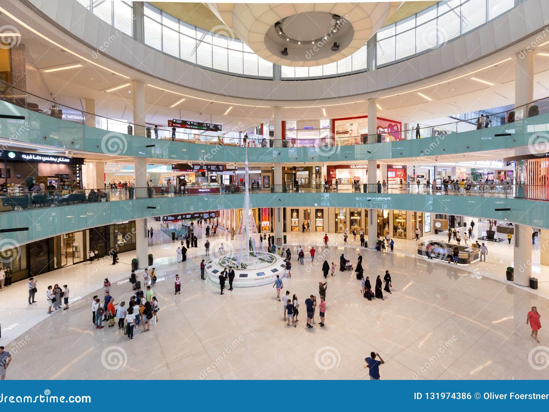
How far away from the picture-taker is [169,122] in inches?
886

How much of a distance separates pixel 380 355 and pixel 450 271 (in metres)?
12.9

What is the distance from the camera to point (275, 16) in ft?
40.1

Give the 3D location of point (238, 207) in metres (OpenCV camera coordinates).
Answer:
(-3.22, 0.16, 25.35)

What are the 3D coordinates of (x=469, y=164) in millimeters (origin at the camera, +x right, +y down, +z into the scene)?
(26502, -5605, 38014)

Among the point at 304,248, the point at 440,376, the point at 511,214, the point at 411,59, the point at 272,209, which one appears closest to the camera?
the point at 440,376

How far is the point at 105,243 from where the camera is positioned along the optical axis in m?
25.1

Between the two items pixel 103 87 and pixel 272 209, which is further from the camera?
pixel 272 209

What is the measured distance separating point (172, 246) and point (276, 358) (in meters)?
21.6

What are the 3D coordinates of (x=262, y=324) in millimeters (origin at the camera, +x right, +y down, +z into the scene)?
(-529, 5179, 12259)

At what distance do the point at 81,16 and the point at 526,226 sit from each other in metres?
26.6

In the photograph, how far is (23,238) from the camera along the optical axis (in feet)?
35.7

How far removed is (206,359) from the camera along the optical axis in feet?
32.1

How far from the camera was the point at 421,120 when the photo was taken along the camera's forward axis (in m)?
37.4

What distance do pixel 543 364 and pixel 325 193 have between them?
18740 mm

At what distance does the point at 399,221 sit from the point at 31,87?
33178 millimetres

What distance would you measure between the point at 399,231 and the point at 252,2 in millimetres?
27437

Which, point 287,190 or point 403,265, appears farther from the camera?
point 287,190

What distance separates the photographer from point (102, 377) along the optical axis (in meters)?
8.84

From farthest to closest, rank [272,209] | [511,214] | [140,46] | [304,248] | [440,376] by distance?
[272,209] > [304,248] > [140,46] > [511,214] > [440,376]
